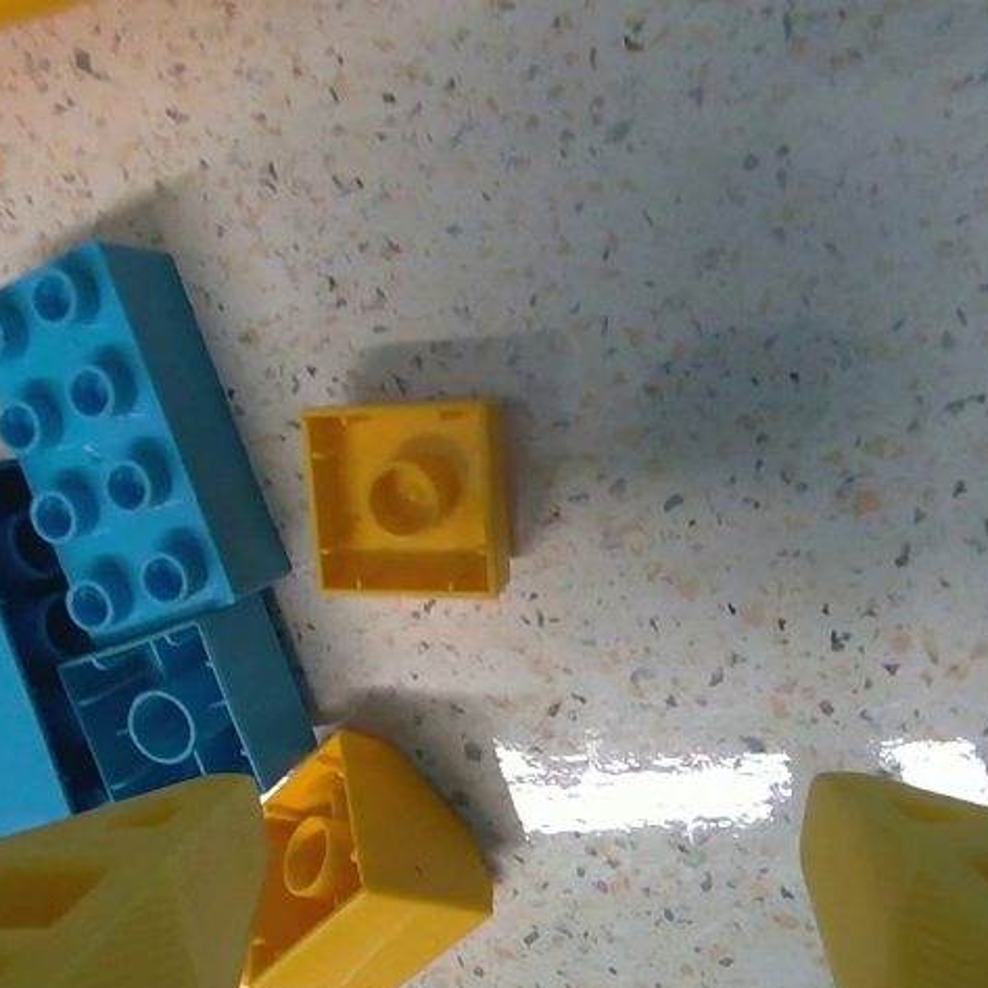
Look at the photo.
Q1. Along the gripper's pointing direction, how far is the fingertip plane from the yellow brick near (408, 498) (mm)? Leave out the unit.
A1. 56

Q2. Based on this wrist cam shot, is the yellow brick near (408, 498) left of where the TCP is now? Write 1 for yes and 0 for no.
A2. 1

